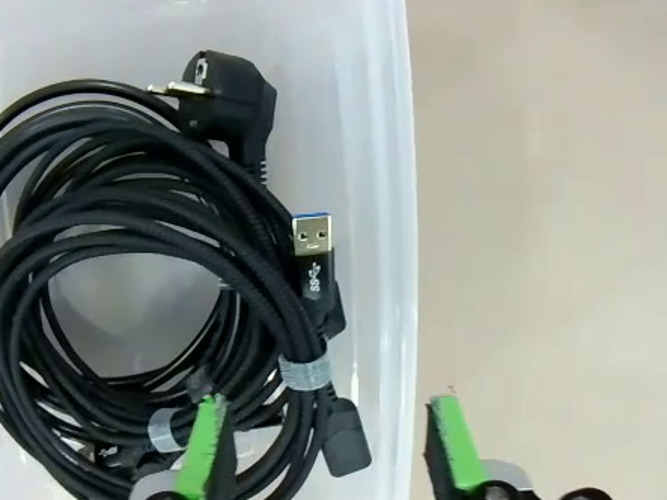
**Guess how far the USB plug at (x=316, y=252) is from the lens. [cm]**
Around 19.9 cm.

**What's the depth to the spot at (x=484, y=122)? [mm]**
Around 298 mm.

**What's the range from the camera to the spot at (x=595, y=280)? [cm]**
Around 34.3 cm.

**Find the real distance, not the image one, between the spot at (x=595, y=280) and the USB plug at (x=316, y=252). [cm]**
Around 23.5 cm.

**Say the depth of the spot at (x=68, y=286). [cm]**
Around 24.9 cm.

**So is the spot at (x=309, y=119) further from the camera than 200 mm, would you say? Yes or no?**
Yes.

